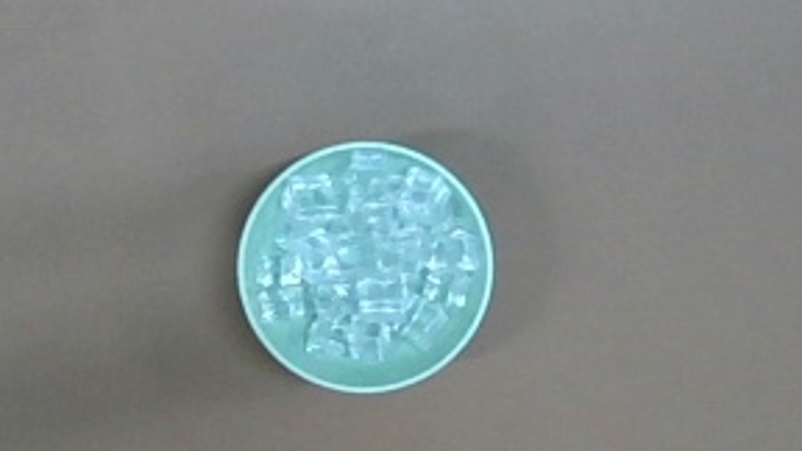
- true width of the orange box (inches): not in the image
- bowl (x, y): <368, 271>
